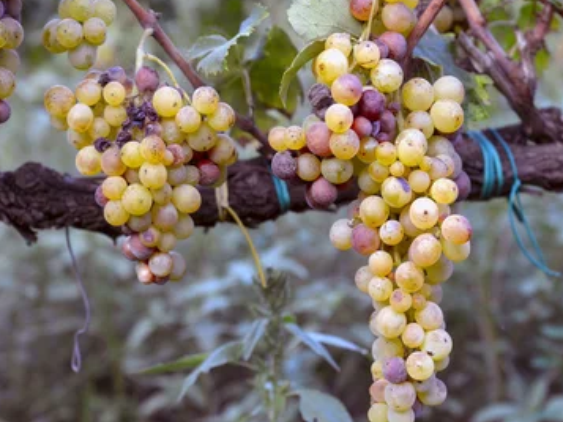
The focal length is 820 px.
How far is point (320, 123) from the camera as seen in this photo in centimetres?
60

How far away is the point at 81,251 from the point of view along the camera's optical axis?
167 centimetres

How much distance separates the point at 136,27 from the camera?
239cm

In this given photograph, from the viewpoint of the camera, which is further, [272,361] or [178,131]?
[272,361]

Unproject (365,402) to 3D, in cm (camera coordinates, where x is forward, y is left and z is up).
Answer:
(175, -18, -41)

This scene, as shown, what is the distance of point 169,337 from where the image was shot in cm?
189

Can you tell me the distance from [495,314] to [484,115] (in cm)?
89

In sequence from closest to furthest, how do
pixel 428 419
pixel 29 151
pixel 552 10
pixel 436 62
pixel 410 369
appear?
pixel 410 369 < pixel 436 62 < pixel 552 10 < pixel 428 419 < pixel 29 151

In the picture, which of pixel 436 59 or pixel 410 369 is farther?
pixel 436 59

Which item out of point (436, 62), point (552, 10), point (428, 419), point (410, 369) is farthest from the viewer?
point (428, 419)

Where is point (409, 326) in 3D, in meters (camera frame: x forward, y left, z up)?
(0.61, -0.09, -0.09)

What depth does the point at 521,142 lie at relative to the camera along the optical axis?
929mm

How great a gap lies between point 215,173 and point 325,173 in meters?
0.11

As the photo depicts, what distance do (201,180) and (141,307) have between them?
126cm

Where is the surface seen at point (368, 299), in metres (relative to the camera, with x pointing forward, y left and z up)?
(1.63, -0.17, -0.18)

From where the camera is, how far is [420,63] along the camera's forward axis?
714mm

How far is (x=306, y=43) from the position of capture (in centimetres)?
64

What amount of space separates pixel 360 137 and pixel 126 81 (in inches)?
7.8

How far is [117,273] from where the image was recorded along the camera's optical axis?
70.3 inches

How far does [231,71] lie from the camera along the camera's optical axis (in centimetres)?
86

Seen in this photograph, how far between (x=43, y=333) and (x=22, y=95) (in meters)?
0.63

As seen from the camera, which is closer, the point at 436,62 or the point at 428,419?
the point at 436,62

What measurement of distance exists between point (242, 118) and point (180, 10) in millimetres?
1183
